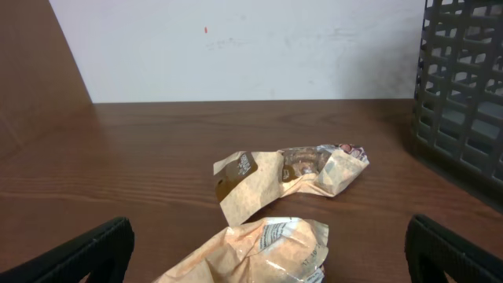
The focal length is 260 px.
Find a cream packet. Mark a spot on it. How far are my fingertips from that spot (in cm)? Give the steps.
Where the fingertips would meet: at (250, 232), depth ≈ 9.5 cm
Cream packet: at (259, 177), depth ≈ 30.1 cm
Ahead = object depth - fingertip depth = 30.1 - 9.5 = 20.6 cm
Right of the fingertips ≈ 0.8 cm
Down from the fingertips ≈ 0.8 cm
Straight-line distance = √(ahead² + right² + down²) = √(20.6² + 0.8² + 0.8²) = 20.6 cm
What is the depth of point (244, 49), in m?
0.569
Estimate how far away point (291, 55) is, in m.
0.561
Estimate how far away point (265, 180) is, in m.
0.300
